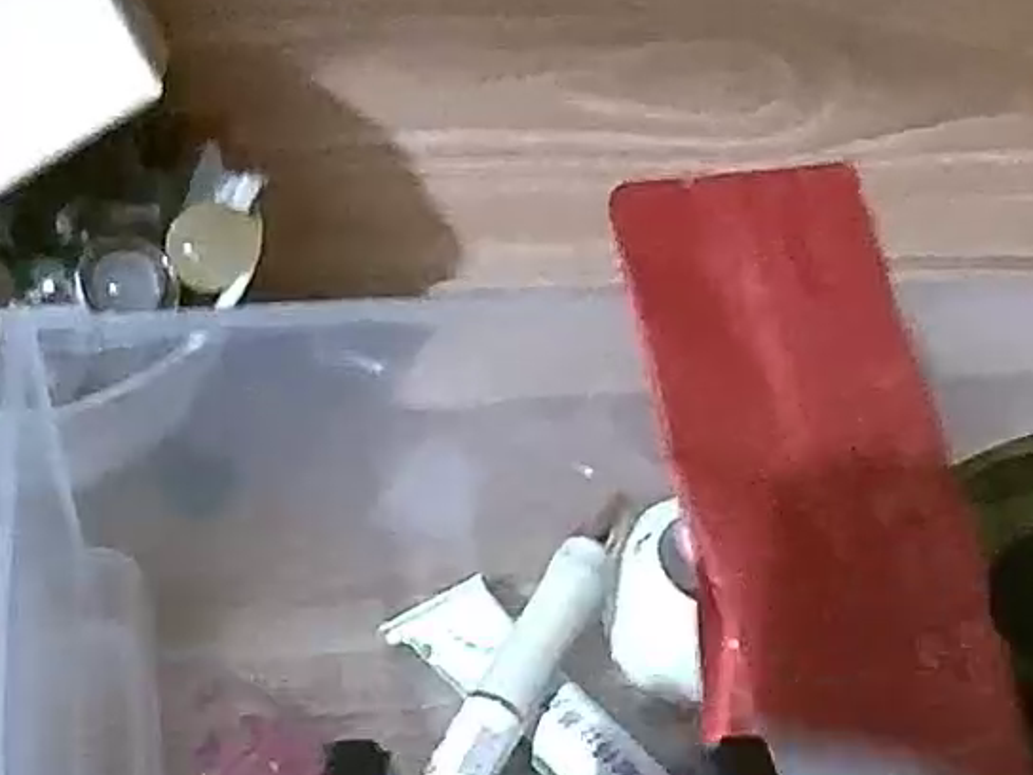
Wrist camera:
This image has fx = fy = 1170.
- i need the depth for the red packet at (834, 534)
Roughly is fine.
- The depth is 20 cm.
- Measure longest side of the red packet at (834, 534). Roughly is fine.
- It measures roughly 10 cm.
